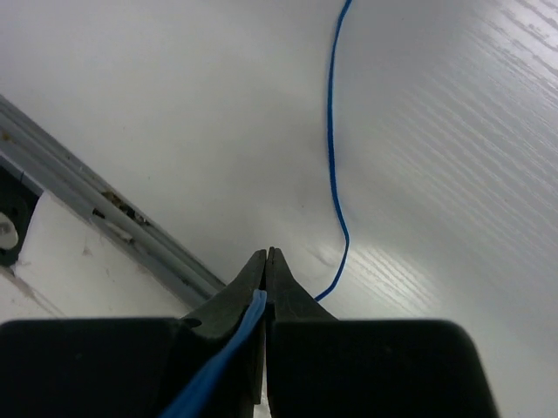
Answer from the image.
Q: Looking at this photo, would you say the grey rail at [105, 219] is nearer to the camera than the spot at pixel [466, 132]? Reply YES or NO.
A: NO
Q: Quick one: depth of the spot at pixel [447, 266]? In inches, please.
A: The camera is 7 in from the spot at pixel [447, 266].
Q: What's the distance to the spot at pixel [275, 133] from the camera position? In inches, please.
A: 7 in from the camera.
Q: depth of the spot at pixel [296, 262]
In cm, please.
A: Roughly 20 cm from the viewpoint.
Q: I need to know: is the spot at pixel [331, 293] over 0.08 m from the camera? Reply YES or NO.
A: YES
